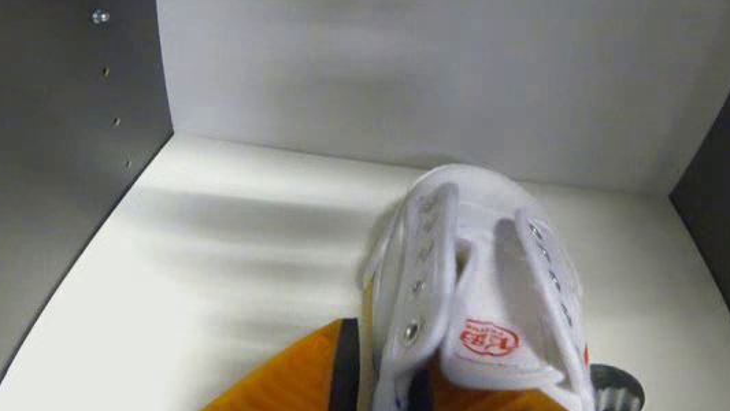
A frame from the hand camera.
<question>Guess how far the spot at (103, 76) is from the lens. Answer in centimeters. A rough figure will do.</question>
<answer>around 18cm</answer>
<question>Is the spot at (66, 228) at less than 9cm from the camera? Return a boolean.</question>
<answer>false</answer>
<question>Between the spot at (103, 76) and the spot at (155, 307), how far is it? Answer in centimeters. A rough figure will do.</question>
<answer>around 12cm</answer>
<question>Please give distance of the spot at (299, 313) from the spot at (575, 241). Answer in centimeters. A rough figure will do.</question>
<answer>around 16cm</answer>
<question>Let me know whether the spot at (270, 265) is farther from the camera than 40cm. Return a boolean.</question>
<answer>false</answer>
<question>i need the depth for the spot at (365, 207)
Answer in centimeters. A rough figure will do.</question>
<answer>around 24cm</answer>
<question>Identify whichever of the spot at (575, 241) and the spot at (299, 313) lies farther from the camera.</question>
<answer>the spot at (575, 241)</answer>
